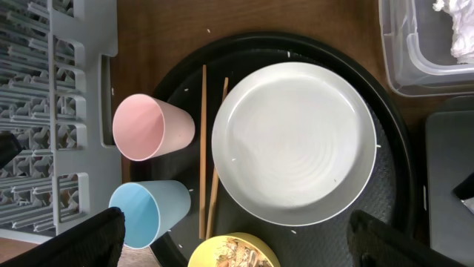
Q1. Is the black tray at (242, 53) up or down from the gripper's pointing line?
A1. up

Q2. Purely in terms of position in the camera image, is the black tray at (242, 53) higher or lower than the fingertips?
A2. higher

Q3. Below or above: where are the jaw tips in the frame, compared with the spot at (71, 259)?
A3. above

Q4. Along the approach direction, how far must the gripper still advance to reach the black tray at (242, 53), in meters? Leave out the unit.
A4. 0.262

